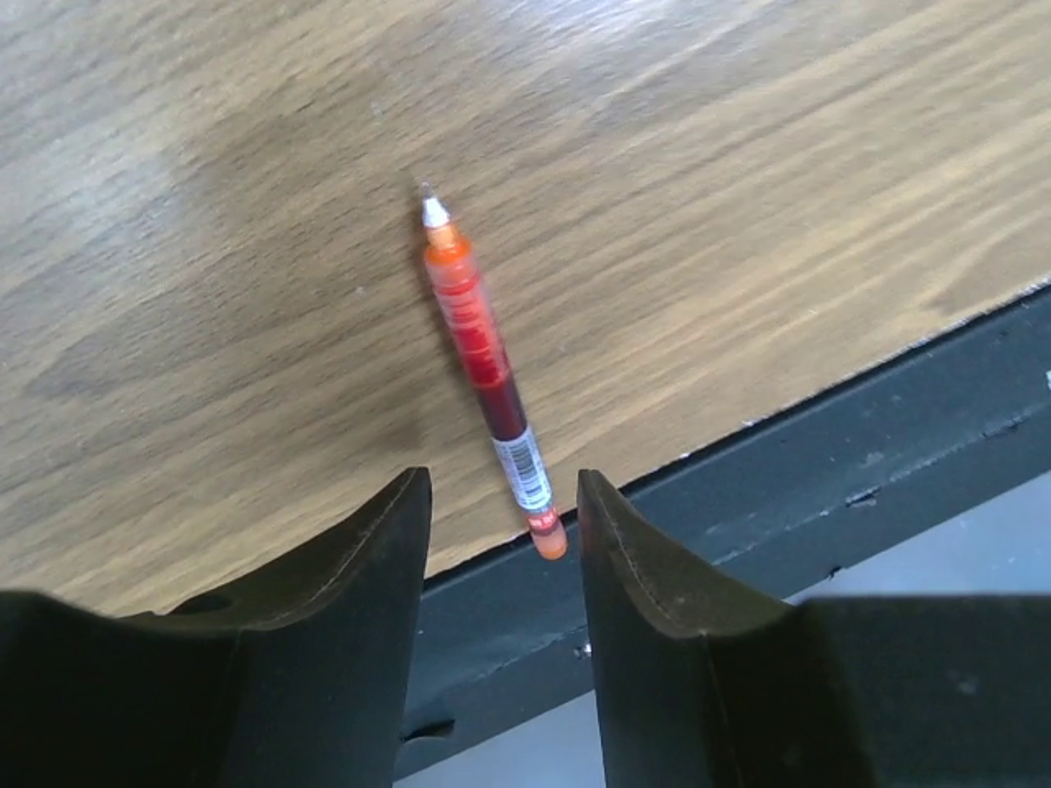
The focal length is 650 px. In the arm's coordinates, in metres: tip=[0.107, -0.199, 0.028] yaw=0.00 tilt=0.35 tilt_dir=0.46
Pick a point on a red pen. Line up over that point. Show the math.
Red pen: at (454, 274)
Where the gripper would land: (487, 445)
Gap right in the image ≈ -0.005 m
Gap up in the image ≈ 0.051 m
Image right, in the arm's axes = (cos(yaw), sin(yaw)) = (cos(0.00), sin(0.00)) = (1.000, 0.000)
Image up, in the arm's axes = (-sin(yaw), cos(yaw)) = (0.000, 1.000)
Move = gap right × image right + gap up × image up = -0.005 × (1.000, 0.000) + 0.051 × (0.000, 1.000) = (-0.005, 0.051) m
Target = tip + move = (0.107, -0.199) + (-0.005, 0.051) = (0.102, -0.148) m
Distance to move = √((-0.005)² + 0.051²) = 0.051 m
Lined up before the move (within 0.02 m)? 0.051 ≥ 0.02, so no
